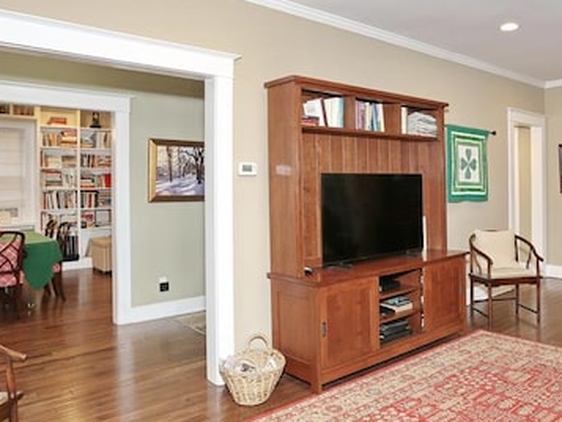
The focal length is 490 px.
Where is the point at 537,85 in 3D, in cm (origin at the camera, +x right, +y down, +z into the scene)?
(348, -170, 614)

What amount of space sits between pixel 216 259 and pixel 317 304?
2.44ft

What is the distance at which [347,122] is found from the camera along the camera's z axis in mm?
3714

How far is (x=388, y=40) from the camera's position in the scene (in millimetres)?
4320

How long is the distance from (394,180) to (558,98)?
3751 millimetres

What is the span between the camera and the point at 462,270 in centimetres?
413

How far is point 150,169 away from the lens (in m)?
5.48

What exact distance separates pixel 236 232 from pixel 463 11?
8.06ft

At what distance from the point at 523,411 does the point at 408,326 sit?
3.95 feet

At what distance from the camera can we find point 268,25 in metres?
3.60

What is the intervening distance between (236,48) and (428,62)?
7.23 ft

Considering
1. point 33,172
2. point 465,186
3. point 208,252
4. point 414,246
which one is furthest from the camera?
point 33,172

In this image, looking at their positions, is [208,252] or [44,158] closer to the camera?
[208,252]

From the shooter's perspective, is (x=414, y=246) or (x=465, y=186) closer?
(x=414, y=246)

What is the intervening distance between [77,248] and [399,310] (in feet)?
22.3

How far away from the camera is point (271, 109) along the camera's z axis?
3528 mm

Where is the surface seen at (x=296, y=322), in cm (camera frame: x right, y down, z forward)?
(13, 74, 339)

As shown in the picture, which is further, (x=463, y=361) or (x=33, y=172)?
(x=33, y=172)

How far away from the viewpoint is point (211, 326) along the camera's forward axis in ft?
11.4

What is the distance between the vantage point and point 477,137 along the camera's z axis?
5.21 meters

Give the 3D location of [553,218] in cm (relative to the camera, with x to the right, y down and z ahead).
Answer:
(374, 11, 626)

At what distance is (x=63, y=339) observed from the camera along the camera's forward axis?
483 cm

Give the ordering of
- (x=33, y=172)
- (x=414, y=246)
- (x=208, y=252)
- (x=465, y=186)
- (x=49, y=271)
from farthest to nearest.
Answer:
(x=33, y=172) > (x=49, y=271) > (x=465, y=186) > (x=414, y=246) > (x=208, y=252)
